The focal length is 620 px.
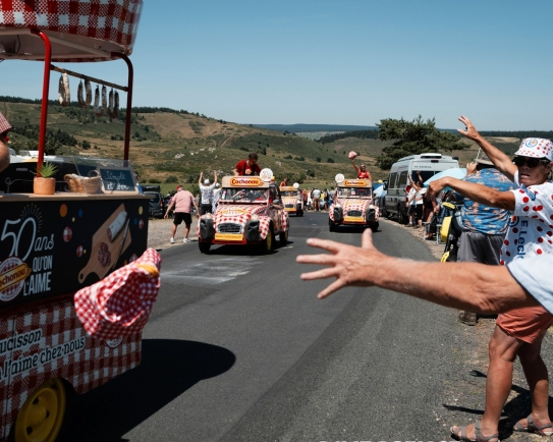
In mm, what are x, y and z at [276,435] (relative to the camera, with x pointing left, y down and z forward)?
(0, 1500, 4323)

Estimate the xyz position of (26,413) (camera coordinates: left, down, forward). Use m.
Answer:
(1.46, 1.13, 3.62)

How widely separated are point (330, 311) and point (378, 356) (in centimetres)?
229

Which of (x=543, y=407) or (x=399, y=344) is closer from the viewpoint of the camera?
(x=543, y=407)

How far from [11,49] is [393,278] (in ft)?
13.1

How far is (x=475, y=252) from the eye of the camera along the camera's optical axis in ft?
23.8

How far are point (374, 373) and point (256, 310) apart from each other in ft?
10.2

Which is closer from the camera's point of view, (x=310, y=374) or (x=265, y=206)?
(x=310, y=374)

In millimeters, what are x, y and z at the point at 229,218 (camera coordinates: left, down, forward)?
(1198, -64, 15872)

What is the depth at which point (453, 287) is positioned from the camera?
2.07 meters

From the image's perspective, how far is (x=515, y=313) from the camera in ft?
13.0

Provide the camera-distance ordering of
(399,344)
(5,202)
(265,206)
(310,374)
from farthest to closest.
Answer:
1. (265,206)
2. (399,344)
3. (310,374)
4. (5,202)

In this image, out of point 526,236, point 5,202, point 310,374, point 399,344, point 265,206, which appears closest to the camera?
point 5,202

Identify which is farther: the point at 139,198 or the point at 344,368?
the point at 344,368

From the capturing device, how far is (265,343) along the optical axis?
683 centimetres

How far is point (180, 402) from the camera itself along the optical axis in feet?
16.3

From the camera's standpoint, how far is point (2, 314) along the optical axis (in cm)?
332

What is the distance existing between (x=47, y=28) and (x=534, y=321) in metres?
3.59

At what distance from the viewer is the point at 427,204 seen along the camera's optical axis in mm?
22542

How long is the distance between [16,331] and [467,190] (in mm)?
2915

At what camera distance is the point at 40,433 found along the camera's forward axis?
3776 millimetres

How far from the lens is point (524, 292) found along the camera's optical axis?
6.57 ft

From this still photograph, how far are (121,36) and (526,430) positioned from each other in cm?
403
